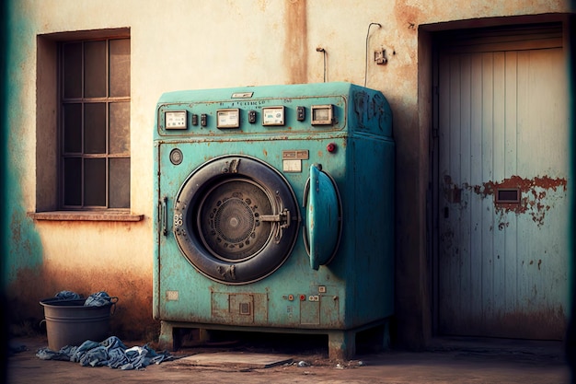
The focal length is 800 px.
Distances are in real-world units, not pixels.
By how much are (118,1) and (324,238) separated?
3001mm

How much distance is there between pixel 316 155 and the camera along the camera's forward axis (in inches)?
201

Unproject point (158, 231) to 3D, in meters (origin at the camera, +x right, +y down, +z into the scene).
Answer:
(-0.90, 0.28, 5.55)

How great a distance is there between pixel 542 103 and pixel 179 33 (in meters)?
2.86

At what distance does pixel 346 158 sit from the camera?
5.05m

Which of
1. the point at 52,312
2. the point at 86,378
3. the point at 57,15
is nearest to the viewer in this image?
the point at 86,378

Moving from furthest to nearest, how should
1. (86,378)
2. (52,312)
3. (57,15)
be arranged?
(57,15) > (52,312) > (86,378)

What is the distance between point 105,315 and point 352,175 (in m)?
2.17

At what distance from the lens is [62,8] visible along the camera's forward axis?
22.3 ft

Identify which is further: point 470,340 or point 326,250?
point 470,340

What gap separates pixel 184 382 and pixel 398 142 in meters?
2.38

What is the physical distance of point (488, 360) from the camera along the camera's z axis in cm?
528

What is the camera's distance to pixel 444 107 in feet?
19.9

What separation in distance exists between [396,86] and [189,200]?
1.71 metres

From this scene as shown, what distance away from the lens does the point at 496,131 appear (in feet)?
19.3

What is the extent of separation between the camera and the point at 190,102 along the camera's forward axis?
5488 mm

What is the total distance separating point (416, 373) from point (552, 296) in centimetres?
149

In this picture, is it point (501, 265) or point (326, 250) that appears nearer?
point (326, 250)

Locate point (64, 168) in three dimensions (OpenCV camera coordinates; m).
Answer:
(-1.96, -0.20, 7.02)

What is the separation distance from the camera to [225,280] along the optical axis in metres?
5.29

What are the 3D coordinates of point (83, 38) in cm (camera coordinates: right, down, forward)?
(-177, -132, 688)

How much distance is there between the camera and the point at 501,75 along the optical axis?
5867 mm

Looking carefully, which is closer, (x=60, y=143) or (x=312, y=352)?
(x=312, y=352)
